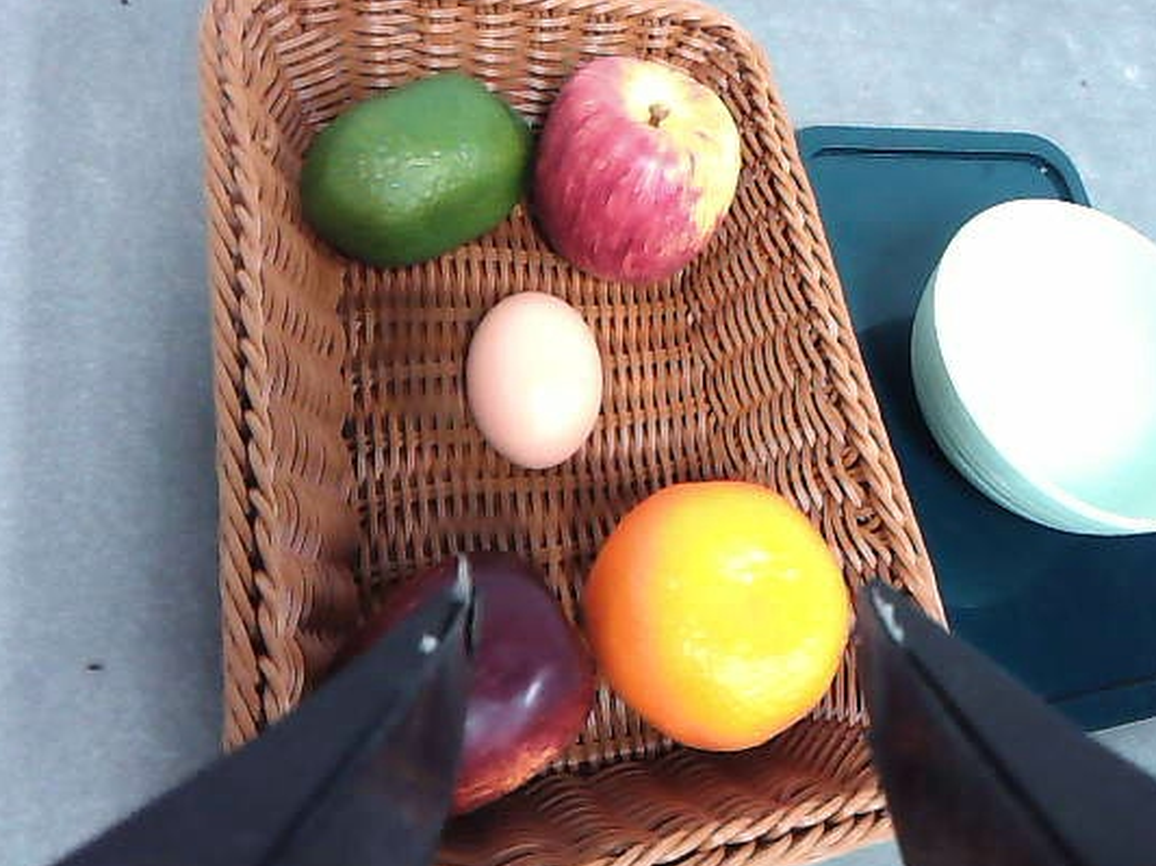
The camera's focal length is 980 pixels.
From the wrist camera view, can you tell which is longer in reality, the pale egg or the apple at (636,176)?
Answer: apple
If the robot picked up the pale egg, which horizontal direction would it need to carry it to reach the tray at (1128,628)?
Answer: right
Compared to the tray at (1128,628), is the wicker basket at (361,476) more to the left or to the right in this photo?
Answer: left
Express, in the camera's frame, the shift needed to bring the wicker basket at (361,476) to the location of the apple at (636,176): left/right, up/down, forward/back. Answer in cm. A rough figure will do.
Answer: 9 to the right, 10 up and 0 forward
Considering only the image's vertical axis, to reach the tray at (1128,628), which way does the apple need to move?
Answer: down
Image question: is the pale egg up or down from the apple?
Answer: down
